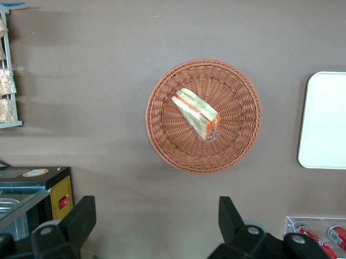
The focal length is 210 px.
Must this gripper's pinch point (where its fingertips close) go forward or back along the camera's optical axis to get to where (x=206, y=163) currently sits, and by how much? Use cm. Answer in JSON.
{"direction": "forward", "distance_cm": 41.0}

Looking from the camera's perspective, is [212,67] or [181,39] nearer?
[212,67]

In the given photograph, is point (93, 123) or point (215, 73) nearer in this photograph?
point (215, 73)

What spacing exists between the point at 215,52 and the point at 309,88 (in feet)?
0.888

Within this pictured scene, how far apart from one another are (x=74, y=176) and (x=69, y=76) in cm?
29.2

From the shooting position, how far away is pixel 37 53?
57.7 centimetres

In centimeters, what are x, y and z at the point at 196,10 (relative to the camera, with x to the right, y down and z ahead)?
(5.8, -32.0, 54.5)

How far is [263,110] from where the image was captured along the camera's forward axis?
1.900ft

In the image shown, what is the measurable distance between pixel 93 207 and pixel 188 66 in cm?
43.4

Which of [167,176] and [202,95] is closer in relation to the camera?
[202,95]

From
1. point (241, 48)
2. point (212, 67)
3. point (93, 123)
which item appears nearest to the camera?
point (212, 67)

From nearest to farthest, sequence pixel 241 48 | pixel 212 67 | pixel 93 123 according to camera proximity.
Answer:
pixel 212 67
pixel 241 48
pixel 93 123

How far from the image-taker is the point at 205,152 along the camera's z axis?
1.934 feet

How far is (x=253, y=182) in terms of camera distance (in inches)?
24.15

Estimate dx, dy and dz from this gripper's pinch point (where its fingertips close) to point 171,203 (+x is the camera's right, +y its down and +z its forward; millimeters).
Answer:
(4, 162, 470)

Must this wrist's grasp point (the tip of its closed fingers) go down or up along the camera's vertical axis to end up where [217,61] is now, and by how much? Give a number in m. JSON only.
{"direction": "up", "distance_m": 0.225}

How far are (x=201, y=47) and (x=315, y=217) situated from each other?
1.962ft

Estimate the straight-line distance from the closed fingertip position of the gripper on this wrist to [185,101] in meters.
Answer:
0.383

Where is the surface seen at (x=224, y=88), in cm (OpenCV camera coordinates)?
(13.4, -11.7, 56.1)

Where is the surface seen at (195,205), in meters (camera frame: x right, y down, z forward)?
(0.063, 0.223, 0.632)

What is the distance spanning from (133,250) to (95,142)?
367 mm

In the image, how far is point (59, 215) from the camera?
1.834 feet

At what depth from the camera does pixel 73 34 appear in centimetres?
56.6

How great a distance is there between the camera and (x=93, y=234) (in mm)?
660

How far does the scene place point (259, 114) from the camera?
1.725ft

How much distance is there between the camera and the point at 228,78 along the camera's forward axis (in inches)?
21.17

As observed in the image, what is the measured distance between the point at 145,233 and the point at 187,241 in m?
0.132
